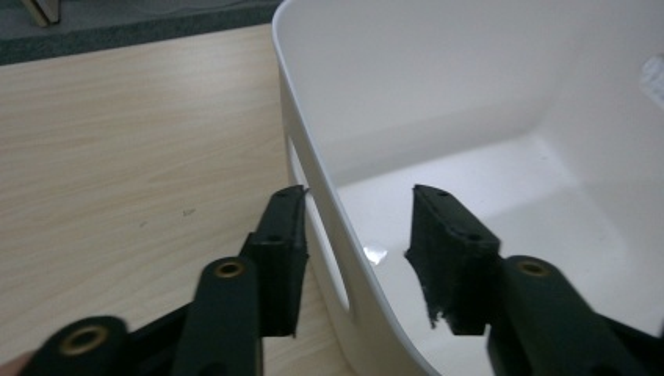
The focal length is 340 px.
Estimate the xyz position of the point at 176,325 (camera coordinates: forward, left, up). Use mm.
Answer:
(63, 29, -26)

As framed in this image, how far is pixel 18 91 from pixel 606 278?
0.503 m

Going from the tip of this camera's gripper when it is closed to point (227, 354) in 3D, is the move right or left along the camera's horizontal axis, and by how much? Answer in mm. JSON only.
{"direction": "left", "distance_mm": 25}

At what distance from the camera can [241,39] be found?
355 mm

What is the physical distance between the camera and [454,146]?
0.938 ft

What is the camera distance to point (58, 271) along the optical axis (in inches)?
8.80

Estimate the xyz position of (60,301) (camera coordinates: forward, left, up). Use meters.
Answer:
(0.215, 0.173, -0.072)

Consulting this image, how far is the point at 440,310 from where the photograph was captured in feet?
0.257

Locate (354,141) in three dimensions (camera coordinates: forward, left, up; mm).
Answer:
(249, -16, 34)

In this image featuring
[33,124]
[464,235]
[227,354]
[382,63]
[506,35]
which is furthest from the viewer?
[33,124]

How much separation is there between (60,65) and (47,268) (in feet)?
0.668

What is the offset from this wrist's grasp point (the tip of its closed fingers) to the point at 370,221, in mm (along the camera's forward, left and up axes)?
(144, -19, -23)

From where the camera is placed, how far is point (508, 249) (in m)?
0.252

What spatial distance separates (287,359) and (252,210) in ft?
0.349

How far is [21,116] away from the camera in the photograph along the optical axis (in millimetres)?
284

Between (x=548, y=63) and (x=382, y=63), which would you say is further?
(x=548, y=63)

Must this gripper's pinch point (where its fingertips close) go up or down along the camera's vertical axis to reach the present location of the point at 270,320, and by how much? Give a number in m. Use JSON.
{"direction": "down", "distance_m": 0.027}

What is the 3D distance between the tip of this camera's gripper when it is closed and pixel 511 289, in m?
0.057

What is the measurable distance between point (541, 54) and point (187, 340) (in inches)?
12.00

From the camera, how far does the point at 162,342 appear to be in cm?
6.2

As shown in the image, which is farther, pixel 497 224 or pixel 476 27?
pixel 497 224

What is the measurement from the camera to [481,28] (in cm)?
22.7

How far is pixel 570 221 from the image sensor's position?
0.877 feet

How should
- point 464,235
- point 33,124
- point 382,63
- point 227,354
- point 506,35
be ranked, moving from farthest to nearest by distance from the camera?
point 33,124, point 506,35, point 382,63, point 464,235, point 227,354

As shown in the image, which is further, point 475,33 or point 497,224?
point 497,224

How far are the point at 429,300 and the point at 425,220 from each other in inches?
0.77

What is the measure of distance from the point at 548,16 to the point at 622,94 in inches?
3.05
